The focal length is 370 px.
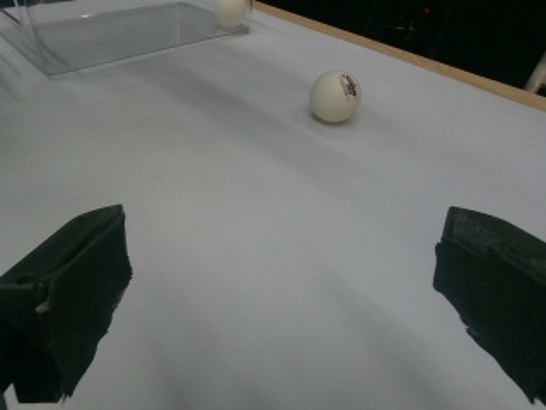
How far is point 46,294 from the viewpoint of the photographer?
0.190 ft

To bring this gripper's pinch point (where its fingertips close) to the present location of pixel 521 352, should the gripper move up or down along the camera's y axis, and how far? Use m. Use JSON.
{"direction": "down", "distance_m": 0.021}

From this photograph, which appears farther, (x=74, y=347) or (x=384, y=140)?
(x=384, y=140)

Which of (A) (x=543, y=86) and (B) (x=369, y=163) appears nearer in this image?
(B) (x=369, y=163)

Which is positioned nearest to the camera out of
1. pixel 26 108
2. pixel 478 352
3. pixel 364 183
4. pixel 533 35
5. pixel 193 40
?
pixel 478 352

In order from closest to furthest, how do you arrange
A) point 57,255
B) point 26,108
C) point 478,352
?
point 57,255
point 478,352
point 26,108

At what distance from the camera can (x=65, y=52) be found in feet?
1.202

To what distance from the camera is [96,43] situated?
1.275 ft

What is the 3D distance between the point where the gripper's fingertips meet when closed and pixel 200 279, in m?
0.080

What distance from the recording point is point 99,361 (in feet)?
0.468

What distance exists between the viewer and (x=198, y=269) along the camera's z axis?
7.19 inches

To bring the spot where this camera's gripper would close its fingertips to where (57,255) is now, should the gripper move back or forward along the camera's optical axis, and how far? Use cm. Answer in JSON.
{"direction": "back", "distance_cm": 4.8}

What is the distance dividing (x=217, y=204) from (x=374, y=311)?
0.104 metres

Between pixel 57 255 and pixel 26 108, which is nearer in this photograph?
pixel 57 255

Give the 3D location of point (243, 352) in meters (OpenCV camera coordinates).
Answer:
(-0.013, 0.061, 0.153)

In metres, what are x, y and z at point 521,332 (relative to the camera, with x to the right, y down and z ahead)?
(0.046, 0.024, 0.073)

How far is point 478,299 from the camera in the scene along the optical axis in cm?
8.2

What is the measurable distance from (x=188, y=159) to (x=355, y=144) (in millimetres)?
126

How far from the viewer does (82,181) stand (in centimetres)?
22.2

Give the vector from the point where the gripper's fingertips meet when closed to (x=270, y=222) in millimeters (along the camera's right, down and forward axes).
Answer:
(-2, 4, 100)

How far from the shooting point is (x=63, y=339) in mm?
62

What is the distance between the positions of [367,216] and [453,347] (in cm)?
8.4

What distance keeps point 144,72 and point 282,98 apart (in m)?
0.136

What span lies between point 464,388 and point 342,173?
0.468 feet

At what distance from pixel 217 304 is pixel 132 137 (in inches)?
6.11

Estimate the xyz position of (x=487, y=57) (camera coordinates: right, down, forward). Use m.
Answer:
(0.788, -0.546, 1.430)

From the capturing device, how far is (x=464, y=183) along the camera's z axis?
0.860 feet
